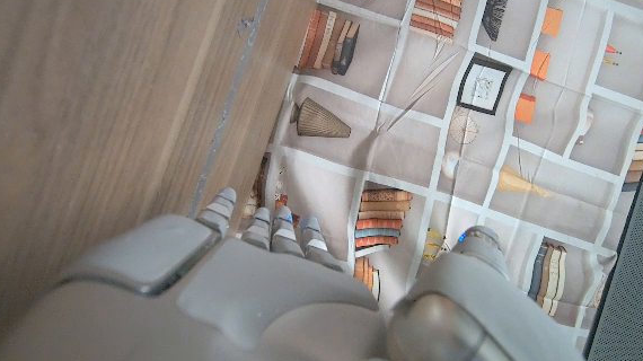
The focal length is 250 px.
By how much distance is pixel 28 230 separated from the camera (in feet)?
0.359

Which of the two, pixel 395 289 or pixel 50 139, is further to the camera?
pixel 395 289

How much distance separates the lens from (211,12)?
0.641ft

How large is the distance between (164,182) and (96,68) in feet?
0.326

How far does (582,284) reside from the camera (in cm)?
59.1

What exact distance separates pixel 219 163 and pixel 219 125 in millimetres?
50

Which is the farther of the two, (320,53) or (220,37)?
(320,53)

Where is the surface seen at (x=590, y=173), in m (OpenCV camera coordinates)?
(0.636, -0.014, 0.599)

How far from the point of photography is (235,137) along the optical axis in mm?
333

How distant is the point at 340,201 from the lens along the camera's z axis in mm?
559

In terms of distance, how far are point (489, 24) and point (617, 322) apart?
133.5 centimetres

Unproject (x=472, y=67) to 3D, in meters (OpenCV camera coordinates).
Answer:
(0.340, -0.235, 0.583)

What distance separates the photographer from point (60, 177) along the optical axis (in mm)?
117

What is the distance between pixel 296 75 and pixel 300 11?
118 mm

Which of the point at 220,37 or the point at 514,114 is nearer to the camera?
the point at 220,37

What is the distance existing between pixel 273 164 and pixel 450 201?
39.2 centimetres

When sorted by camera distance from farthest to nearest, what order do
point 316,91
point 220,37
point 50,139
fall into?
point 316,91, point 220,37, point 50,139

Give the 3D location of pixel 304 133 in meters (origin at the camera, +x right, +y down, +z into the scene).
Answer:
(-0.038, -0.091, 0.543)

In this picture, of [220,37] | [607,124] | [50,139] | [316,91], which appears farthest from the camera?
[607,124]

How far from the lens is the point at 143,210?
188 mm

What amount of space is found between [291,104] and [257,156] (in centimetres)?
13.4

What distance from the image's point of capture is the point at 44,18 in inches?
3.72

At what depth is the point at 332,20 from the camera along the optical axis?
56.9 cm
